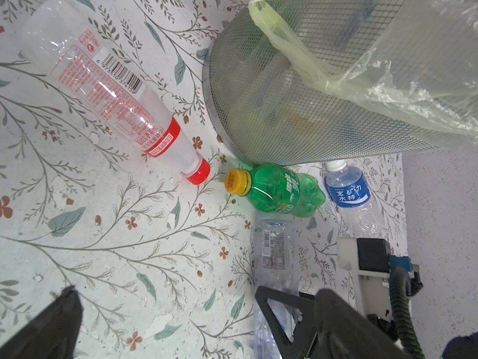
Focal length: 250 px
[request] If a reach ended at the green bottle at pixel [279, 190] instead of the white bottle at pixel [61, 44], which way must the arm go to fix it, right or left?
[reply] Left
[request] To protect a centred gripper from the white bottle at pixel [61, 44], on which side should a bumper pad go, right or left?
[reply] Left
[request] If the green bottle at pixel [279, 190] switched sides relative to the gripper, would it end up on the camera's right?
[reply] No
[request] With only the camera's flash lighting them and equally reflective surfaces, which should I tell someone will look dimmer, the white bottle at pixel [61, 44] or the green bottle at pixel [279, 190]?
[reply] The green bottle
